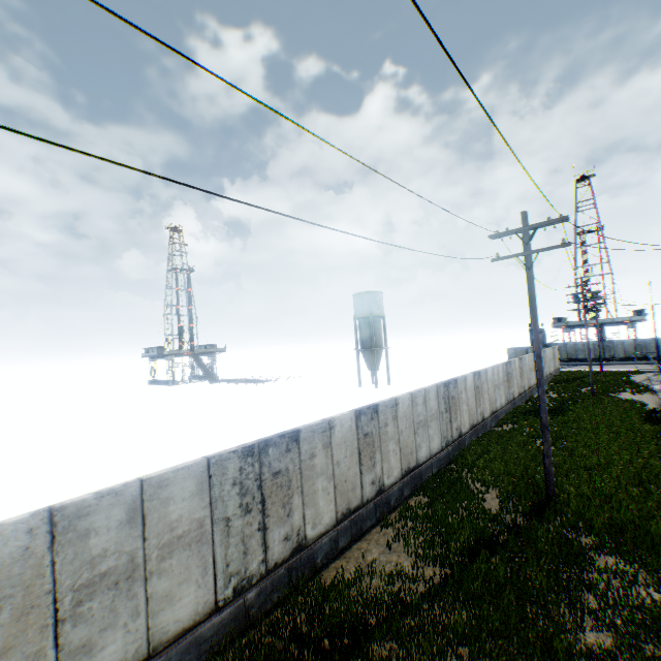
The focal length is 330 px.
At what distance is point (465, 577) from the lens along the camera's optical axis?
777 cm

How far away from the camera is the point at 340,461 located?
9.59 metres

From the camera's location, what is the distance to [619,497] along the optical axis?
10.6 metres

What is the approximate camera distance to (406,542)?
935cm

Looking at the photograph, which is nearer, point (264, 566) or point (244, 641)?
point (244, 641)

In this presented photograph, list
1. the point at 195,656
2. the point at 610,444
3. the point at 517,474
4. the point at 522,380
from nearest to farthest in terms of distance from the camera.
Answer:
the point at 195,656 → the point at 517,474 → the point at 610,444 → the point at 522,380

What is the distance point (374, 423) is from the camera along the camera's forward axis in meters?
11.0

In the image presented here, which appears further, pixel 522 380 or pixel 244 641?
pixel 522 380

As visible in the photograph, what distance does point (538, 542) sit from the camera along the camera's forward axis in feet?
28.4

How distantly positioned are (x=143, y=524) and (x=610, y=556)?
10963 mm

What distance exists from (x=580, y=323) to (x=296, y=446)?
71.6m

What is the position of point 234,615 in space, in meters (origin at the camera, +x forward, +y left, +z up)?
(6.73, 1.95, -5.79)

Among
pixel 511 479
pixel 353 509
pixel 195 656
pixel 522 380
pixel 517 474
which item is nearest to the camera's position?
pixel 195 656

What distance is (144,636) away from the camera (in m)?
5.53

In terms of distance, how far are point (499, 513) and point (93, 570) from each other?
1069 centimetres

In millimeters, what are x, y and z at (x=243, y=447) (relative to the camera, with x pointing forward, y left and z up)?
(7242, 1912, -2569)

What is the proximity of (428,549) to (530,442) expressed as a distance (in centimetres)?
1085

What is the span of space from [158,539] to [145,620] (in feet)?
4.01

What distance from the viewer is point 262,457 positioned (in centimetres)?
760

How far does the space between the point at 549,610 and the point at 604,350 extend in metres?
60.9

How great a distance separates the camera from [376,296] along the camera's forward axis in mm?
44000

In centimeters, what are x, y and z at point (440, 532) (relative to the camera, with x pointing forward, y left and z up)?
(966, -321, -590)

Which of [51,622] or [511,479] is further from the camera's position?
[511,479]
